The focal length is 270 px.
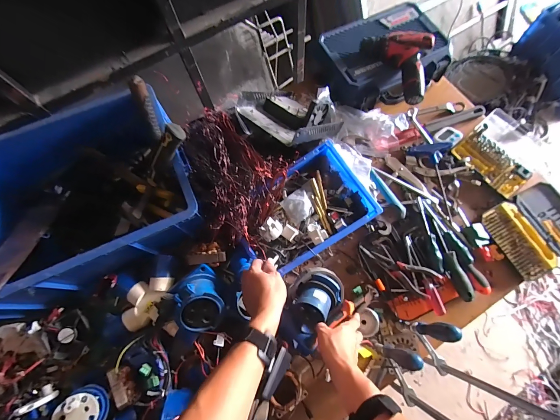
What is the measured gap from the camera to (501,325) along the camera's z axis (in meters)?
1.259

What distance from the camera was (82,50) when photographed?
0.943 meters

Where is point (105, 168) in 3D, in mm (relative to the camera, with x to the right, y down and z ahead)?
(-452, -108, 720)

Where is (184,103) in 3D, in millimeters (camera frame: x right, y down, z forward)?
(-271, -304, 785)

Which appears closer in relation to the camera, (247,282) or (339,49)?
(247,282)

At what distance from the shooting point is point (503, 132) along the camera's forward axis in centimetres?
77.3

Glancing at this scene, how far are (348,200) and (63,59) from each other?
101.3cm

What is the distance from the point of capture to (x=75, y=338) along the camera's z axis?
58.9cm

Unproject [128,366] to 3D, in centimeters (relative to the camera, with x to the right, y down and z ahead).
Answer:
(-29.7, 31.1, 54.1)

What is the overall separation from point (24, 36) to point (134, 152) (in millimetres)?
470

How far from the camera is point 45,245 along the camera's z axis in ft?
2.109

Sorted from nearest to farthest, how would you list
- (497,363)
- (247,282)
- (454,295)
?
(247,282) < (454,295) < (497,363)

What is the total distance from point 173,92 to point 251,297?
60.5cm

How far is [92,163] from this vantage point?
2.344 ft

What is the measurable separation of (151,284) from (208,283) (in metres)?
0.127

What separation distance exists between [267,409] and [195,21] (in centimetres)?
89.7

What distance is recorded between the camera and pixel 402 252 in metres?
0.641

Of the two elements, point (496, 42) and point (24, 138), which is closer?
point (24, 138)

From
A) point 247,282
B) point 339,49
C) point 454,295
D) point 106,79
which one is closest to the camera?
point 247,282

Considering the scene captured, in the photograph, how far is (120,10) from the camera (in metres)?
0.982

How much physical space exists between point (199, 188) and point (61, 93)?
15.89 inches

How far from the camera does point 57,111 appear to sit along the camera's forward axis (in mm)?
656

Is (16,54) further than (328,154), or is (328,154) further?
(16,54)
